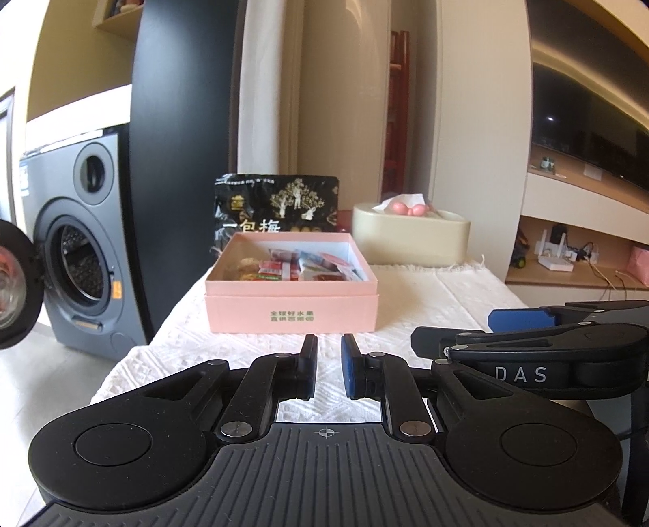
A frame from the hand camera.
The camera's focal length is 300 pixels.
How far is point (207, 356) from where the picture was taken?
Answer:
28.5 centimetres
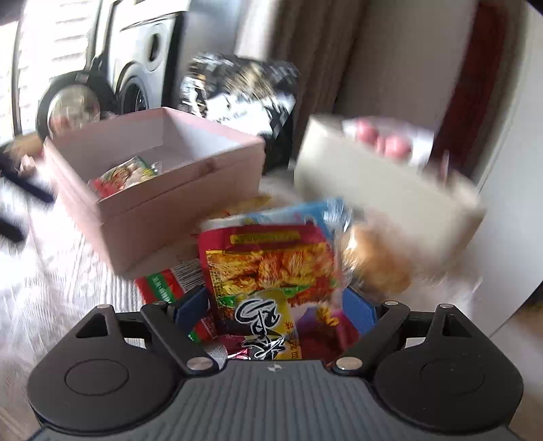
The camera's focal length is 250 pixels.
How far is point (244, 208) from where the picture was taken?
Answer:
24.1 centimetres
